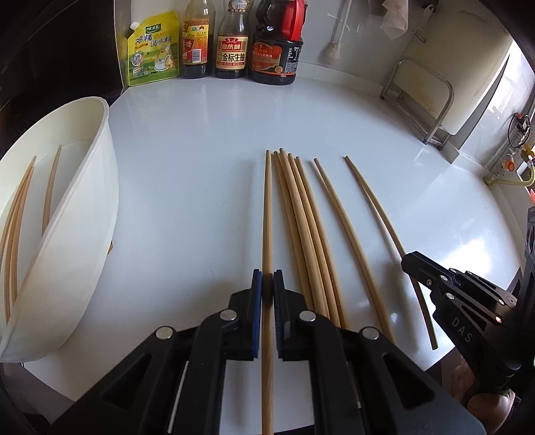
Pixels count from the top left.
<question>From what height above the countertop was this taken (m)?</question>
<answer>0.143 meters</answer>
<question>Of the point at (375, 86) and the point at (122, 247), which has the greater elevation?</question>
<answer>the point at (375, 86)</answer>
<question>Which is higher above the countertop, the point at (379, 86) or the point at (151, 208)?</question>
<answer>the point at (379, 86)</answer>
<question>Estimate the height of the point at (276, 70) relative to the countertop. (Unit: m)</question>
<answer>0.035 meters</answer>
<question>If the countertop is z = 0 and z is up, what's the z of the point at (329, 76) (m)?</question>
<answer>0.017 meters</answer>
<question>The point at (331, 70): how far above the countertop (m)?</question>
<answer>0.036 meters</answer>
